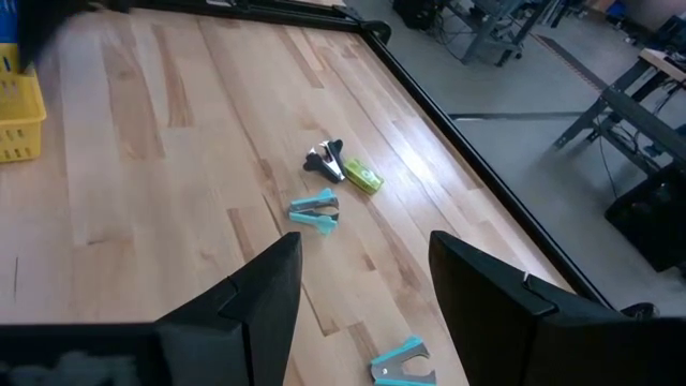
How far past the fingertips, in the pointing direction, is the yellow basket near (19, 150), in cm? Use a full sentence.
The yellow basket lies ahead of the gripper tips, along the gripper axis, by 20.7 cm.
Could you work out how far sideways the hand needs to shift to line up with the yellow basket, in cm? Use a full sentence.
Centering the tool tip on the yellow basket calls for a sideways translation of 29.9 cm to the left.
